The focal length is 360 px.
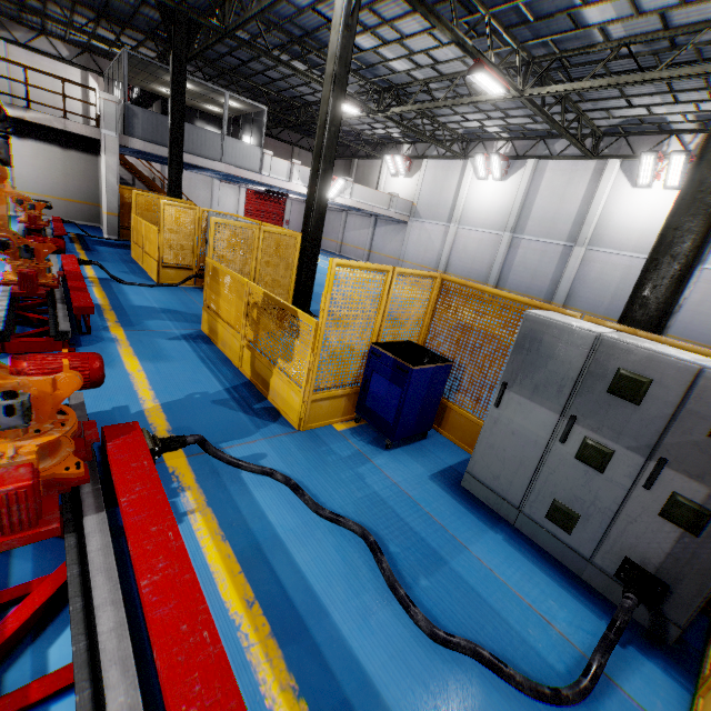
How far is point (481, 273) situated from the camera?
22.2 m

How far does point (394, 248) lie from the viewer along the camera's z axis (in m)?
27.8

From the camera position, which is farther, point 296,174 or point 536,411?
point 296,174

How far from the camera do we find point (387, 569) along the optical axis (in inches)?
115

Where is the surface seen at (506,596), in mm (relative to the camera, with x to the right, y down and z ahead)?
(1274, 2036, 3010)

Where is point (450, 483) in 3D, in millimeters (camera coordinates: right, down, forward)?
(1146, 1548, 4289)

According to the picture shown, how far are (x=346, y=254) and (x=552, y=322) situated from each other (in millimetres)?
30440

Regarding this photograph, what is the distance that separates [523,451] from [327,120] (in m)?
8.43

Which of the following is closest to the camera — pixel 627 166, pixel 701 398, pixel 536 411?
pixel 701 398

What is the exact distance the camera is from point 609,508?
3119 millimetres

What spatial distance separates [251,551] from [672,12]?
1474 centimetres

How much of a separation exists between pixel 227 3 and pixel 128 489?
16.8 metres

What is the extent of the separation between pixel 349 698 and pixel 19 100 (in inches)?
1228

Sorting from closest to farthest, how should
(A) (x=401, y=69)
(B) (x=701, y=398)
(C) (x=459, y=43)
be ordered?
(B) (x=701, y=398) < (C) (x=459, y=43) < (A) (x=401, y=69)

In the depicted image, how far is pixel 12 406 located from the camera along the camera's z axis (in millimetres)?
2355

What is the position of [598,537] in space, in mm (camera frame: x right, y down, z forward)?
(2184, 1635, 3199)

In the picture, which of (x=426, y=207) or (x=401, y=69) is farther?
(x=426, y=207)

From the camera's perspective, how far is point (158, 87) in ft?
58.8

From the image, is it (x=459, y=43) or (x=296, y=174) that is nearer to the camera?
(x=459, y=43)

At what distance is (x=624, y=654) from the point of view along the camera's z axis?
2.74m

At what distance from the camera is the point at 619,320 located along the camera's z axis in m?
4.32

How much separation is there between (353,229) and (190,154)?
1681cm

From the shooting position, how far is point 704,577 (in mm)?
2676
